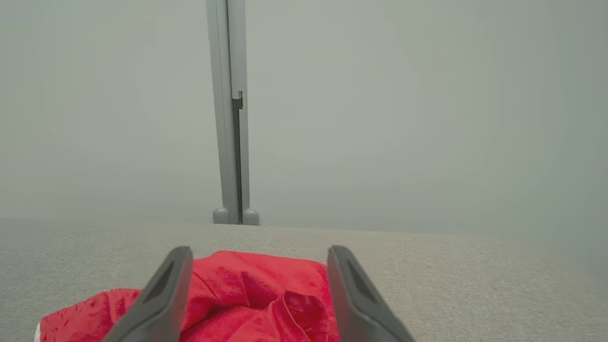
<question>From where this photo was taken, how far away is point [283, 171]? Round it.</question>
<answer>76 centimeters, roughly.</answer>
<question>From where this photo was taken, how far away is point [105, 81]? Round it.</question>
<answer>Approximately 69 centimeters.</answer>
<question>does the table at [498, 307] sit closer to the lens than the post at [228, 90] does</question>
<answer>yes</answer>
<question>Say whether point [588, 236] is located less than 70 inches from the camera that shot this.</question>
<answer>yes</answer>
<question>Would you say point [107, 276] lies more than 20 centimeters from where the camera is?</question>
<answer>yes</answer>
